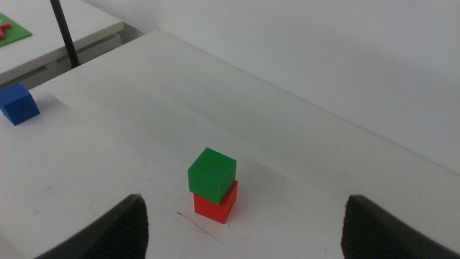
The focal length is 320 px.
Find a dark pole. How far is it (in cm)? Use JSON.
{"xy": [67, 36], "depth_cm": 76.4}
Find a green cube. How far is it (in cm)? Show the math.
Location: (213, 168)
Opposite edges: (201, 196), (222, 154)
Size in the image = √((222 − 201)² + (196 − 154)²) = 47 px
Physical size ≈ 6.4 cm
Distance from the camera = focal length × physical size ÷ size in the image = 320 × 6.4 ÷ 47 = 43.6 cm
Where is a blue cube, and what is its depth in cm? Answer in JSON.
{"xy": [18, 106], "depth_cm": 58.8}
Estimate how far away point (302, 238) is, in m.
0.476
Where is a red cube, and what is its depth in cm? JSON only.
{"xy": [214, 211], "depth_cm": 47.1}
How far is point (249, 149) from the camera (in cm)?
59.6
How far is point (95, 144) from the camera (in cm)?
58.9
